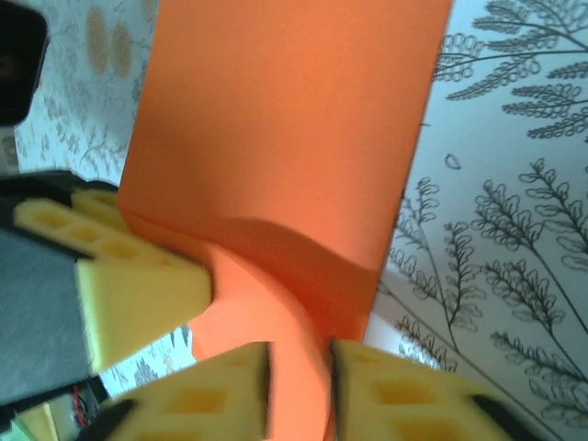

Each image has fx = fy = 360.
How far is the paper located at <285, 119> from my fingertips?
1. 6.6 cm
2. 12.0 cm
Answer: 1
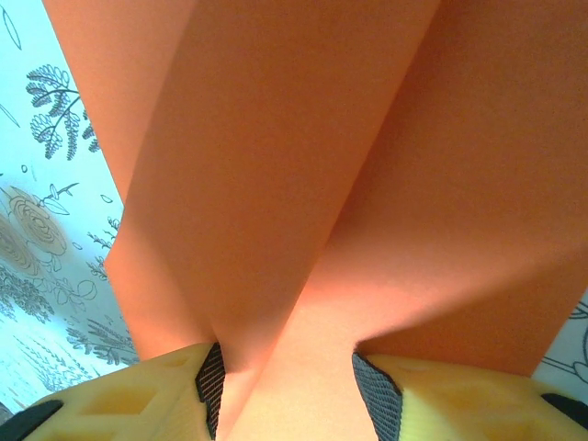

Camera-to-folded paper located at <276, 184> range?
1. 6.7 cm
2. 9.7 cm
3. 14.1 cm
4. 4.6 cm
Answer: 1
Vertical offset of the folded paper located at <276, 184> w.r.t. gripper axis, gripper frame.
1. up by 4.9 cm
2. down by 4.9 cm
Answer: 1
